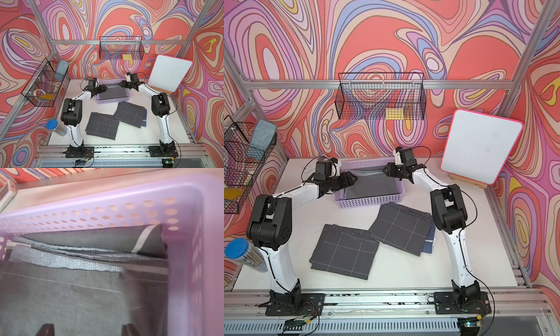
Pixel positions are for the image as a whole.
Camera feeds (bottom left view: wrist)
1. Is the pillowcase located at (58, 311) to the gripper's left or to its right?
left
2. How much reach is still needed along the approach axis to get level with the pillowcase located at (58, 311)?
about 7.7 centimeters
